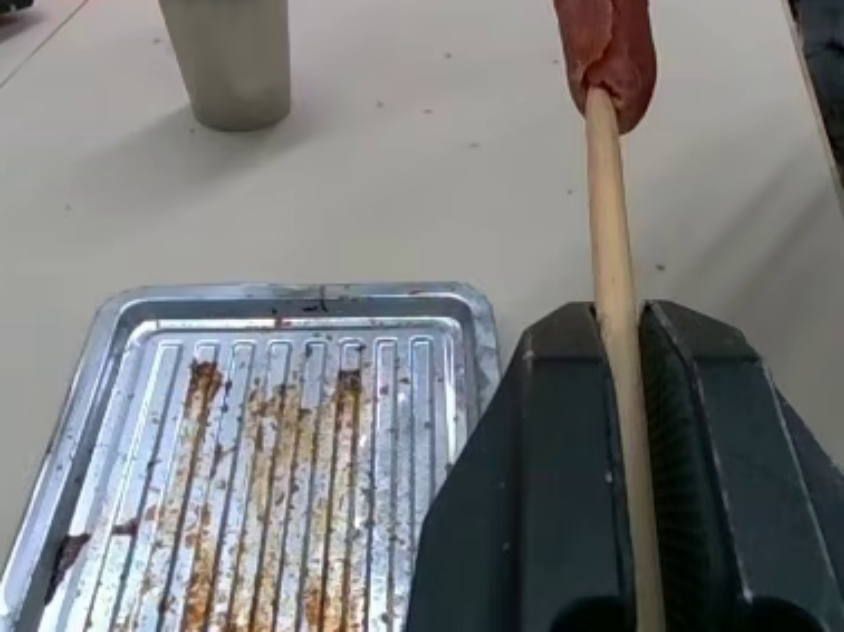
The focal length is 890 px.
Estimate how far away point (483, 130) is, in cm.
42.8
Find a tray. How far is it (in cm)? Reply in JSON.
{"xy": [222, 476], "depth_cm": 26.5}
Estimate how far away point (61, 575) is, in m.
0.24
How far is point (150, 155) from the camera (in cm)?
39.6
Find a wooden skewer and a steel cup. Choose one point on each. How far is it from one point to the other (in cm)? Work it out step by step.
Wooden skewer: pixel (608, 208), depth ≈ 11.1 cm
Steel cup: pixel (222, 18), depth ≈ 38.0 cm
Gap in the image plane ≈ 18.2 cm
Depth gap = 38.0 − 11.1 = 26.9 cm
Total distance = √(gap in the image plane² + depth gap²) = √(18.2² + 26.9²) = 32.5 cm
